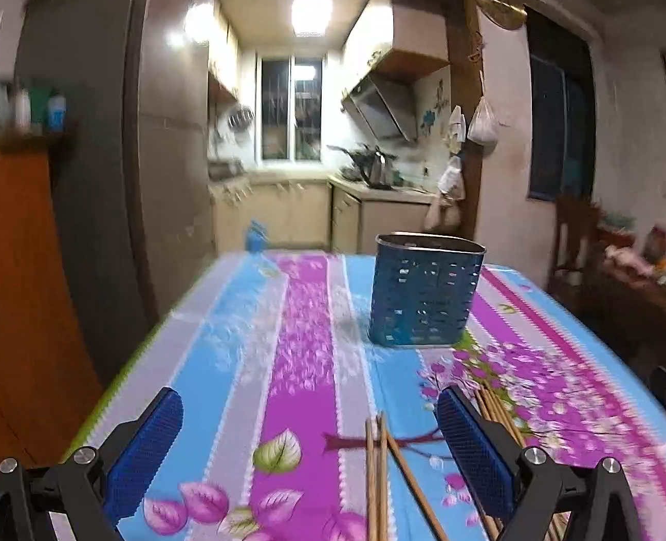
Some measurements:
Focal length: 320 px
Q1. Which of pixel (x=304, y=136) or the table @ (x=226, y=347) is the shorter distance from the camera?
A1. The table @ (x=226, y=347)

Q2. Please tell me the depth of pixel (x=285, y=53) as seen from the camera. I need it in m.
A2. 3.001 metres

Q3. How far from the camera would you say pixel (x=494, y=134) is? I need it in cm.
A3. 136.3 centimetres

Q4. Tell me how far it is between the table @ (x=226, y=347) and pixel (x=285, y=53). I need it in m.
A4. 3.715 metres

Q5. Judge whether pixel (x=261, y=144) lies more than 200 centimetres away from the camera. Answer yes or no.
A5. Yes

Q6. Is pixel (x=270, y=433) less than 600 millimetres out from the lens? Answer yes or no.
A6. Yes

